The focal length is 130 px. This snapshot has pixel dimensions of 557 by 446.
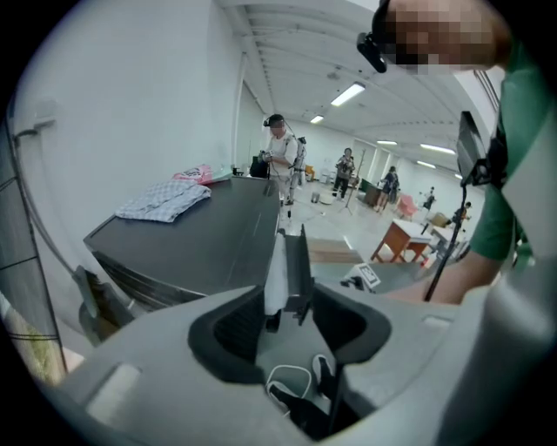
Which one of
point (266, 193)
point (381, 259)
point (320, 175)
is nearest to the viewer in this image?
point (266, 193)

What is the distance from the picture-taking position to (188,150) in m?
0.809

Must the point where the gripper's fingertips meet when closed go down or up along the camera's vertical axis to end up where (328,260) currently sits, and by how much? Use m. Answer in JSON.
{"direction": "down", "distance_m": 0.483}

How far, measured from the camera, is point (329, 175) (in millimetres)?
5309

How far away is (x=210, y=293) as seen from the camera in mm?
144

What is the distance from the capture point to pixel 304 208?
3.114 meters

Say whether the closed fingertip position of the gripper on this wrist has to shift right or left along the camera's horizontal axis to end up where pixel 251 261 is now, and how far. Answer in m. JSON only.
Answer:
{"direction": "left", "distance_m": 0.062}

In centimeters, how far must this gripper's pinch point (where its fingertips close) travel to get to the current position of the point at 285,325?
67.7

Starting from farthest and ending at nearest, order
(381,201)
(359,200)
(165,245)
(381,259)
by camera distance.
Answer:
(359,200)
(381,201)
(381,259)
(165,245)

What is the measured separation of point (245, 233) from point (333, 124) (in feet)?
19.699

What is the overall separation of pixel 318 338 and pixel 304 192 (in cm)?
392.0

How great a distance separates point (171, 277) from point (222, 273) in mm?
79

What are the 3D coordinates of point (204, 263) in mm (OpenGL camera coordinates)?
(-125, -71, -183)

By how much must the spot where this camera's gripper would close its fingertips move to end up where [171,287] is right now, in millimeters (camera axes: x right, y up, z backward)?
(-164, -43, -27)

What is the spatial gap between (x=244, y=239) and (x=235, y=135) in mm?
1947

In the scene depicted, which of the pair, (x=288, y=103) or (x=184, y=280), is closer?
(x=184, y=280)

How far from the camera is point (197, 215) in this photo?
290 mm

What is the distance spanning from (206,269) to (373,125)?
5.456m

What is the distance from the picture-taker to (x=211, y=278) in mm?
164

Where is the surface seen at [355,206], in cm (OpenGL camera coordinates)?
(224.6, 38.0, -384.4)

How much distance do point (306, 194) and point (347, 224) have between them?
1.708 meters

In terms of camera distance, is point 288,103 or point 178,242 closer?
point 178,242

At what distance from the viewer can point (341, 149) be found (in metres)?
4.819

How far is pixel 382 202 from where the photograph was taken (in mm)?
3866

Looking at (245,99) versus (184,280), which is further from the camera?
(245,99)

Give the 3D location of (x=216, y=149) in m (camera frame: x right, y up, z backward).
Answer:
(-0.751, 0.768, -1.253)

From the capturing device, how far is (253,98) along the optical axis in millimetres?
2507
